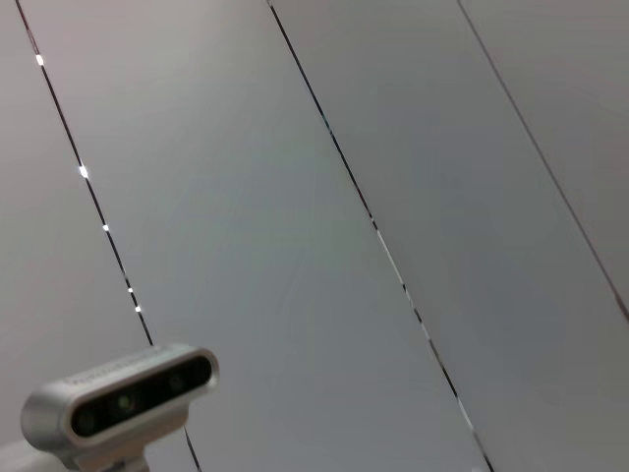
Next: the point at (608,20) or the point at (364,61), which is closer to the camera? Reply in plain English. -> The point at (608,20), I think.
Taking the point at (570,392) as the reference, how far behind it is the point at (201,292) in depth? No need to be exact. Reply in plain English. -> Around 7 in deeper.
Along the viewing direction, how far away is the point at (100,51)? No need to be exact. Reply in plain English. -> The camera is 37 in from the point at (100,51).
